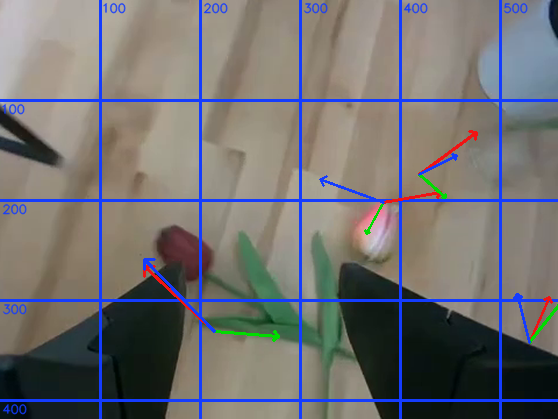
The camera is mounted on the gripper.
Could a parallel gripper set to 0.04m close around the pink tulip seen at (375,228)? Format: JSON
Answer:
{"estimate": true}
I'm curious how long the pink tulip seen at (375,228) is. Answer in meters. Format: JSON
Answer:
{"estimate_m": 0.049}
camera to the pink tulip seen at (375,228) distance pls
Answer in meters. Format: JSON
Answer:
{"estimate_m": 0.297}
